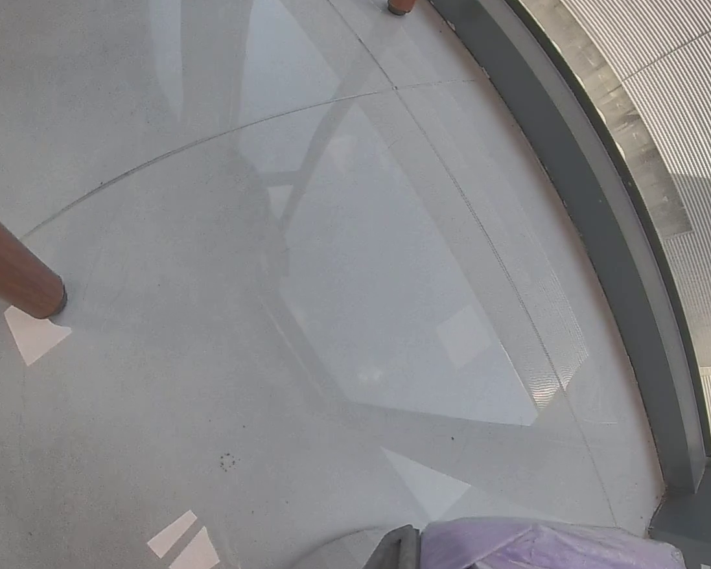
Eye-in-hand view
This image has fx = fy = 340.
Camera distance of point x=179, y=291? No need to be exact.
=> I'd say 204 mm.
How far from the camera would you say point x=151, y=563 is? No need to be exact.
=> Around 149 mm.
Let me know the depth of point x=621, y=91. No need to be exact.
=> It's about 304 mm away.
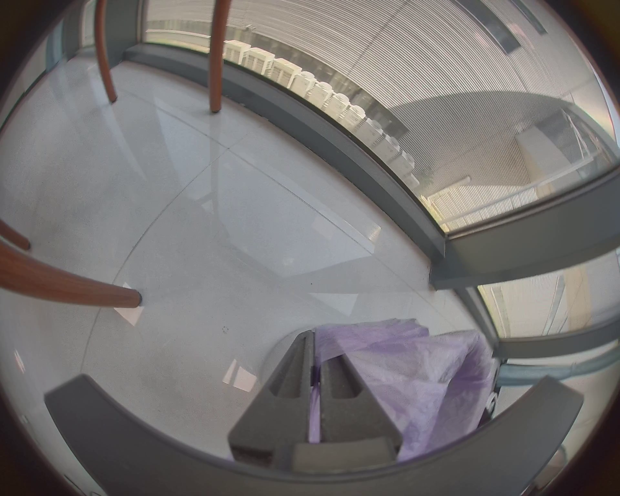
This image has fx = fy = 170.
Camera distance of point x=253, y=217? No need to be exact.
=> I'd say 285 mm.
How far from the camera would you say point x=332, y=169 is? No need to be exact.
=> Around 390 mm.
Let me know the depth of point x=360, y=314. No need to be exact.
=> It's about 336 mm away.
